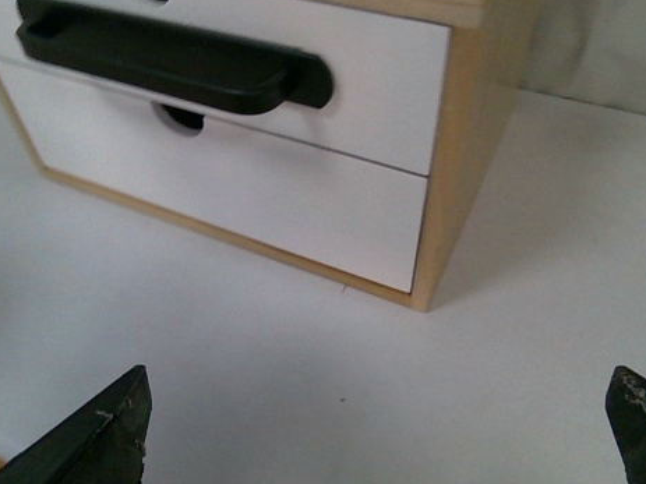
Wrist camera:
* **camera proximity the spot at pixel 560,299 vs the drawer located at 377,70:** the drawer located at 377,70
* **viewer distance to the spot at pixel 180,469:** 0.305 metres
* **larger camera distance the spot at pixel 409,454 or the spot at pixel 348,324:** the spot at pixel 348,324
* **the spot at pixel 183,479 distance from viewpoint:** 0.300 metres
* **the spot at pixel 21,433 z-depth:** 0.322 metres
